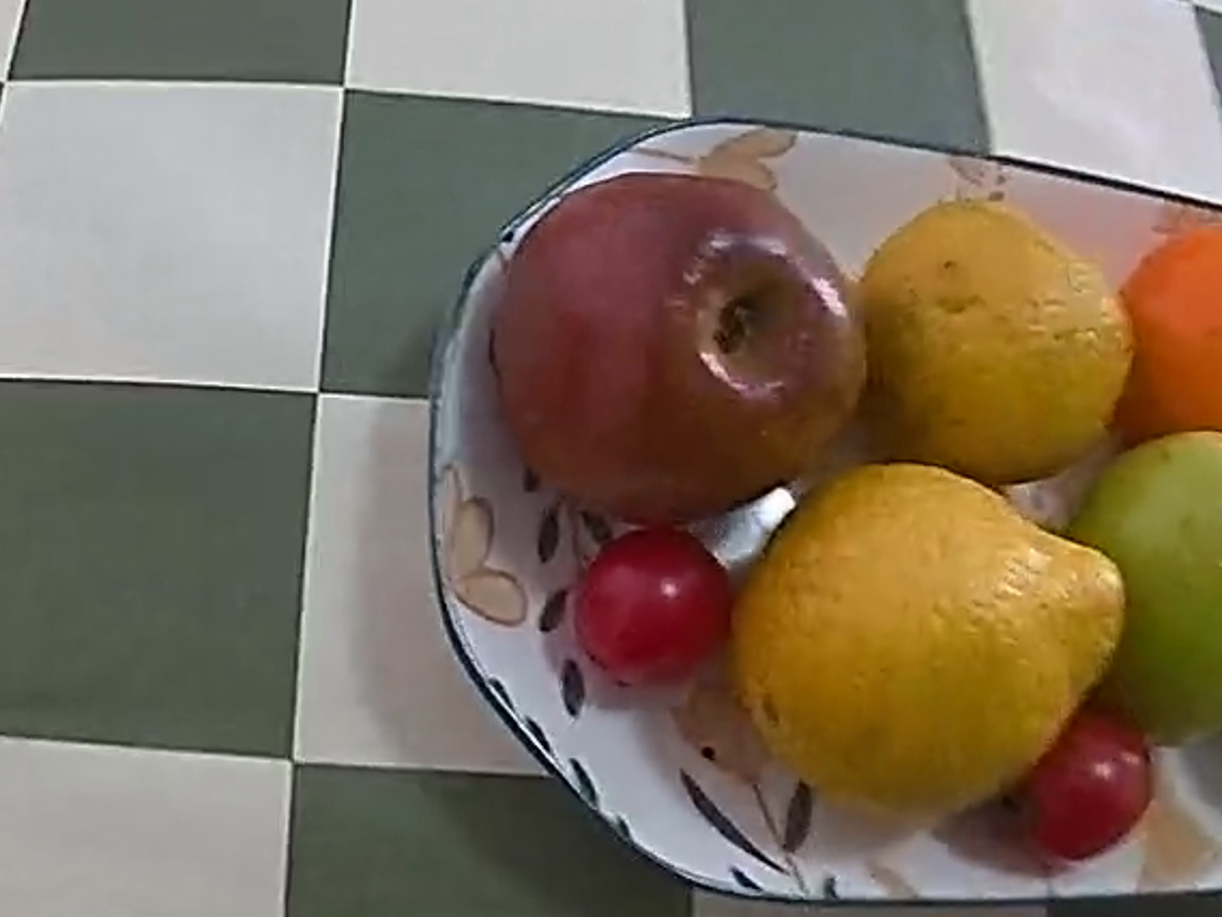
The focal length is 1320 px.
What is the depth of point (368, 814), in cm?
24.6
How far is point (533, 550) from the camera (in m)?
0.24
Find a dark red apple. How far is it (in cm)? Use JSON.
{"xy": [677, 342], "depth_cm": 20.0}
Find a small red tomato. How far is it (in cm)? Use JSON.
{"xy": [651, 604], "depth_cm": 22.3}
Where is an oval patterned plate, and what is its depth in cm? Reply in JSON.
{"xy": [664, 769], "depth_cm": 23.5}
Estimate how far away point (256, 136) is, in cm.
27.6
